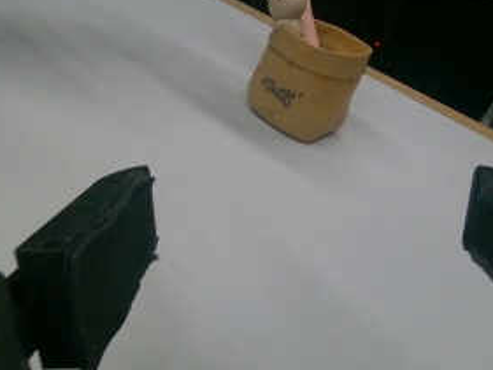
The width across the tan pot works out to 3.0 in.
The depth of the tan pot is 10.9 in.
